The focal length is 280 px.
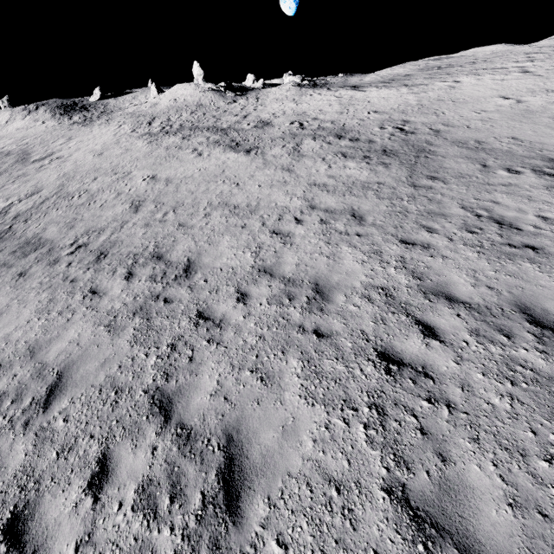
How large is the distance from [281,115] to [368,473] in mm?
27527

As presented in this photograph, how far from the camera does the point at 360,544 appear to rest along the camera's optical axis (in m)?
2.99

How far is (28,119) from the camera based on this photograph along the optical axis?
168 ft

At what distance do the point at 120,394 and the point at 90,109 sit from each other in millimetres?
68380

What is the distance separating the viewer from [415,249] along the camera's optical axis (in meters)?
7.43

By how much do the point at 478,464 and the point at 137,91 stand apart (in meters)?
79.4

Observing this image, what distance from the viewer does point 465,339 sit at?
194 inches

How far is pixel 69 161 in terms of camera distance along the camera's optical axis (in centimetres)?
2483

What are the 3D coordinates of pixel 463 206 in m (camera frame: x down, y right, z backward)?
(-2.28, 6.04, -8.97)

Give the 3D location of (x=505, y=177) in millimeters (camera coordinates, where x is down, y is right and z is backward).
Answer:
(-3640, 8305, -10086)

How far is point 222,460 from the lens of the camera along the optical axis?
12.8 feet

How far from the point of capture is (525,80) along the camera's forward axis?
20.6 metres

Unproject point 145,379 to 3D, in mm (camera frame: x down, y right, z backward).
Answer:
(1948, -2491, -5262)

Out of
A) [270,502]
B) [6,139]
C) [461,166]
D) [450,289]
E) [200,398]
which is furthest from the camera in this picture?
[6,139]

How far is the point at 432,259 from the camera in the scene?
22.9 ft

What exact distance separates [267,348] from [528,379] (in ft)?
13.7

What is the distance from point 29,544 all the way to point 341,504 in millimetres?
3897

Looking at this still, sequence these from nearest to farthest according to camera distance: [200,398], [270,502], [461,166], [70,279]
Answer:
[270,502] < [200,398] < [70,279] < [461,166]

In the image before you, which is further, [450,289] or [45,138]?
[45,138]

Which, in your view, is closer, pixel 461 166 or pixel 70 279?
pixel 70 279

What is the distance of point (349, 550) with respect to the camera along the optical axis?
9.73 feet

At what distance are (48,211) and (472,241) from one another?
19.9 m

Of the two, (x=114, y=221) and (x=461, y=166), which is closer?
(x=461, y=166)
